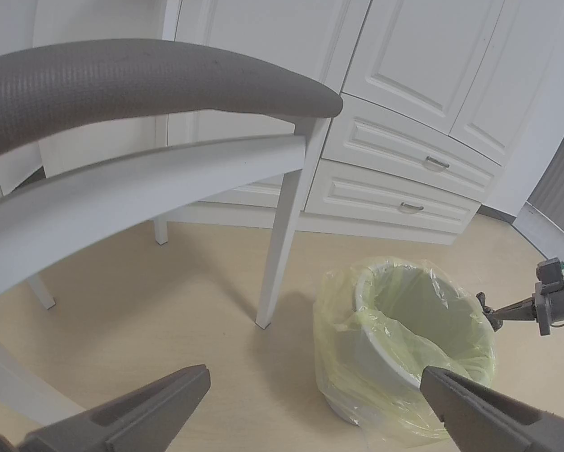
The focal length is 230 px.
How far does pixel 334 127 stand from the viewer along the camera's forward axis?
1.951ft

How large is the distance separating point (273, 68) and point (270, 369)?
44.6cm

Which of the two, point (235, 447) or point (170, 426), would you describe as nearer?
point (170, 426)

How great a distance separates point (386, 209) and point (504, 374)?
0.665m

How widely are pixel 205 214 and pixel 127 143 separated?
0.969 ft

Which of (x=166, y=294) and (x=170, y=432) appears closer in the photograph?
(x=170, y=432)

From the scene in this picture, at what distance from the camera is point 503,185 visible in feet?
4.827

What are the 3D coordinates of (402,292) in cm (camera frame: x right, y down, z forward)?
(20.8, 11.2, 35.7)

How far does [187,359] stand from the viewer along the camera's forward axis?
1.240ft

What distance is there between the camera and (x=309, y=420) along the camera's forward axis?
0.316 m

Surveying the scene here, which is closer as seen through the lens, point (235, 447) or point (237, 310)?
point (235, 447)

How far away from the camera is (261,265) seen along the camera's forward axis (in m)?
0.630

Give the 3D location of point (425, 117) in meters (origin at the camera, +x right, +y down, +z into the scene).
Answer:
(0.413, -0.336, 0.588)

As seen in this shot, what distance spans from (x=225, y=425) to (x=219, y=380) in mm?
80

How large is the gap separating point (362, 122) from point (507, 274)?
114.8 centimetres

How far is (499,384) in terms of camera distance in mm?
371

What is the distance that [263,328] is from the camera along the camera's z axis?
0.460 m

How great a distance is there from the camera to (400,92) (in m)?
0.546

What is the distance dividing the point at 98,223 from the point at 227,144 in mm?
102

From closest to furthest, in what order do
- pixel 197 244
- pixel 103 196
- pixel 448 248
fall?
1. pixel 103 196
2. pixel 197 244
3. pixel 448 248

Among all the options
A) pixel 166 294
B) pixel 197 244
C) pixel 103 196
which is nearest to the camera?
pixel 103 196

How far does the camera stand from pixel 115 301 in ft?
1.451

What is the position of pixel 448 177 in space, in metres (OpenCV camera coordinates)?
(0.592, -0.193, 0.715)
